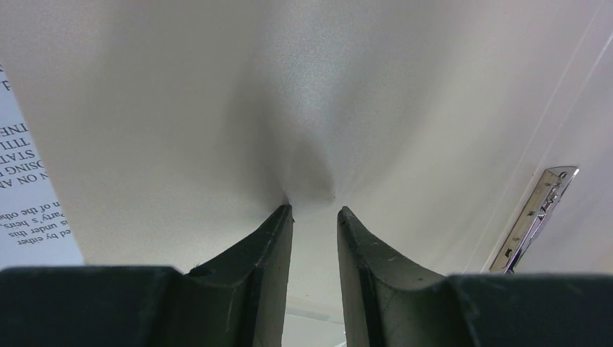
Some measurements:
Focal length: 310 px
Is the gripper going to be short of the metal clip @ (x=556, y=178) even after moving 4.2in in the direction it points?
no

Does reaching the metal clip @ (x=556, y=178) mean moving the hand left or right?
right

